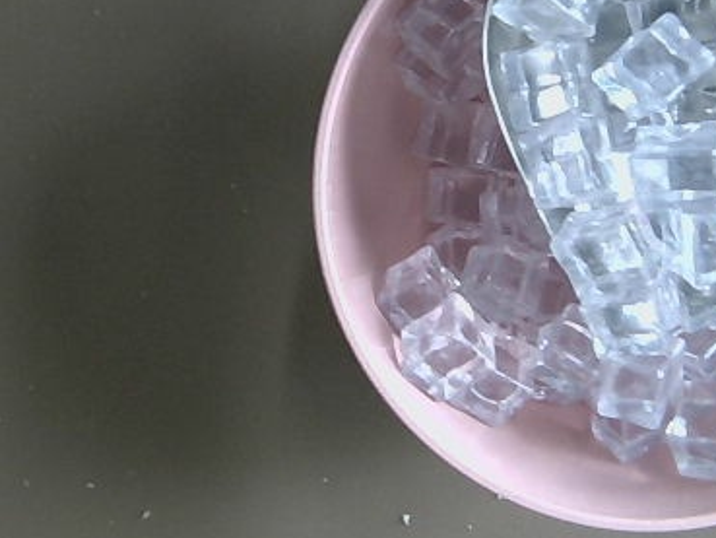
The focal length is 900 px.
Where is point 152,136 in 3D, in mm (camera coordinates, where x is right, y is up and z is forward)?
(-78, 50, 343)

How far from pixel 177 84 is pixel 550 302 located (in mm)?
163

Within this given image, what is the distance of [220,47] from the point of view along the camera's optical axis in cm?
34.2

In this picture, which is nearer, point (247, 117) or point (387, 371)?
point (387, 371)

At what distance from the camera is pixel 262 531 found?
1.157ft

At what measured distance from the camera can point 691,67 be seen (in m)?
0.247

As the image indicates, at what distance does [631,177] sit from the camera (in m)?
0.257

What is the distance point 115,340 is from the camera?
1.137 ft

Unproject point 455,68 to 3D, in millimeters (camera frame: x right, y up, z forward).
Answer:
(31, 65, 286)

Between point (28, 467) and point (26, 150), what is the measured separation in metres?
0.118

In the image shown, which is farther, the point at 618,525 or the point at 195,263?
the point at 195,263

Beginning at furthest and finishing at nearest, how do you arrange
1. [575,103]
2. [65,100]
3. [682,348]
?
[65,100] > [682,348] > [575,103]

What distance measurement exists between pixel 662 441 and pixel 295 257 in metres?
0.149

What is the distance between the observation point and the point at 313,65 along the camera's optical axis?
344mm

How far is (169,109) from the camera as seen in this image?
343 millimetres

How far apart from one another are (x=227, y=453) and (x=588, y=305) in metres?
0.157

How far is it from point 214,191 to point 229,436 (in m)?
0.093

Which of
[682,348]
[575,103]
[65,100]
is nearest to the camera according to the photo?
[575,103]

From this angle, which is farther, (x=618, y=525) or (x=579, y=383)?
(x=579, y=383)

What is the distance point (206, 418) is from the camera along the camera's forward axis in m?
0.350

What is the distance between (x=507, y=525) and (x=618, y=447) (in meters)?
0.079

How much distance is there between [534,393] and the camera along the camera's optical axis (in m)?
0.309

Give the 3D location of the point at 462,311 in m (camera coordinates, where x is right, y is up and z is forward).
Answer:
(0.033, -0.013, 0.285)
